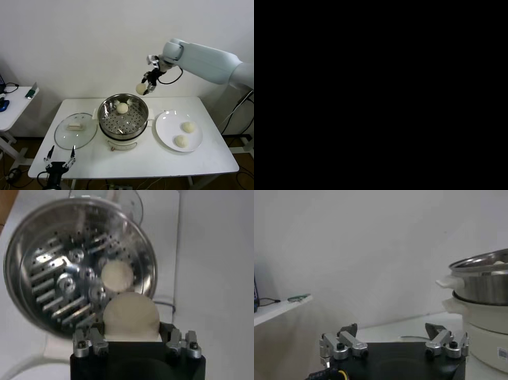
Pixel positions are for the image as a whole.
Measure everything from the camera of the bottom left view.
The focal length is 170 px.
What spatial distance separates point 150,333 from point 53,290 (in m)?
0.255

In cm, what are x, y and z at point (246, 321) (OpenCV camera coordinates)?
(40.8, 12.2, 57.9)

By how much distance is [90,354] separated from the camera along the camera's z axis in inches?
5.85

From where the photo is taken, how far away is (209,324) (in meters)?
0.614

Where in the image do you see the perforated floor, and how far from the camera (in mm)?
(60, 288), 381 mm

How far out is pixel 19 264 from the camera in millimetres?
345

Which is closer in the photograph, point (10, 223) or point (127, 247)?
point (127, 247)

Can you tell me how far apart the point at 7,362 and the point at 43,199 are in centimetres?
52.2

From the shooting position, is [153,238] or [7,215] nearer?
[153,238]

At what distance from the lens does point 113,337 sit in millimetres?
216

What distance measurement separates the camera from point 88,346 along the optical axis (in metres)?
0.150

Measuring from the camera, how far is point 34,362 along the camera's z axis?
44.8 centimetres

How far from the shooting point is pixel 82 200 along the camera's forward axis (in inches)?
14.65

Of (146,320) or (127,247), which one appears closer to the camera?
(146,320)

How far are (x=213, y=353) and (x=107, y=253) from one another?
492 millimetres

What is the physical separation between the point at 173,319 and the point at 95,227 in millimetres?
399

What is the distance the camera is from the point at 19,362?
17.26 inches

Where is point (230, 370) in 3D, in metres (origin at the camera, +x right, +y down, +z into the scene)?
(0.341, 0.284, 0.558)
